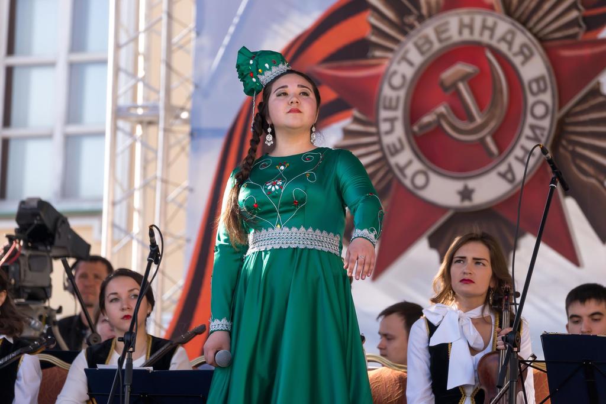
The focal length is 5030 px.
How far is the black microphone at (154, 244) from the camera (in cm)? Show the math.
Edges: (153, 224), (153, 261)
True size across the view ≈ 12.4 cm
Apparent size = 261 − 224 = 37 px
Distance = focal length × true size / apparent size = 5030 × 12.4 / 37 = 1685.7 cm
